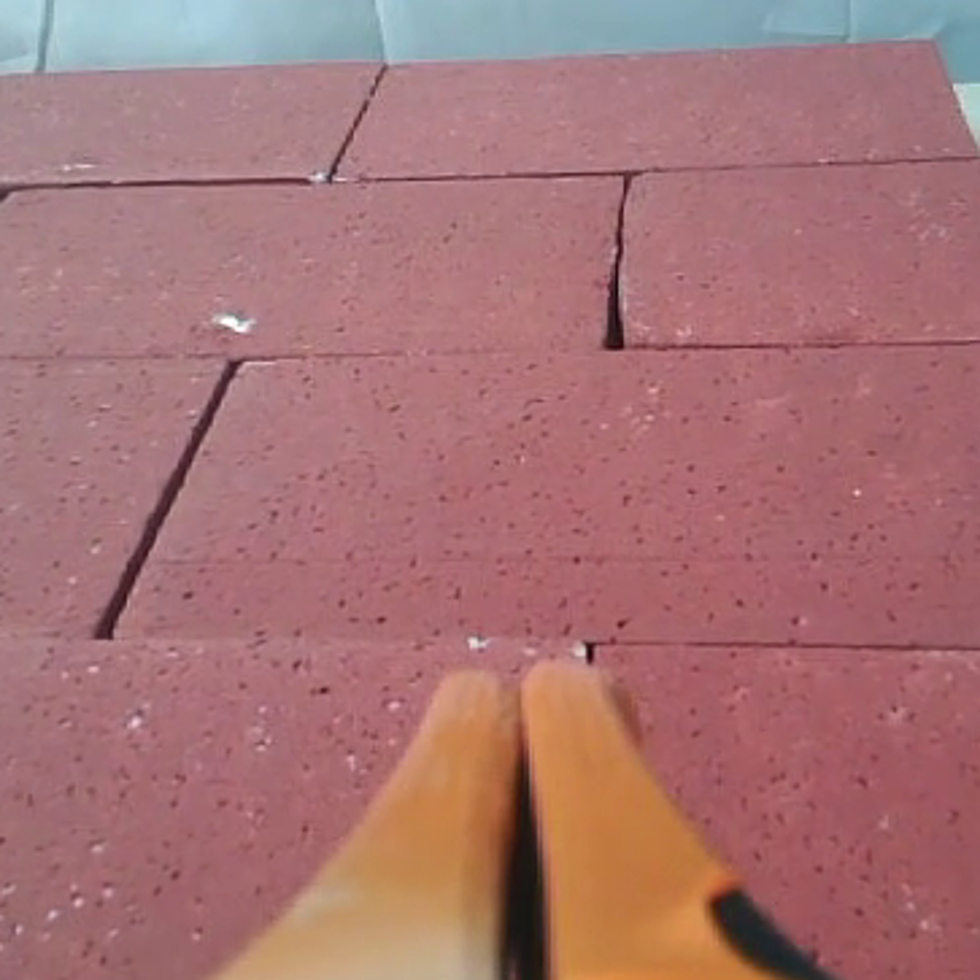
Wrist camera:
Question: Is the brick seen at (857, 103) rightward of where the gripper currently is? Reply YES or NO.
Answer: YES.

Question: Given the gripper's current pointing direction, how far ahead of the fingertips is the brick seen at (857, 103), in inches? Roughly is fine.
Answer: 17 inches.

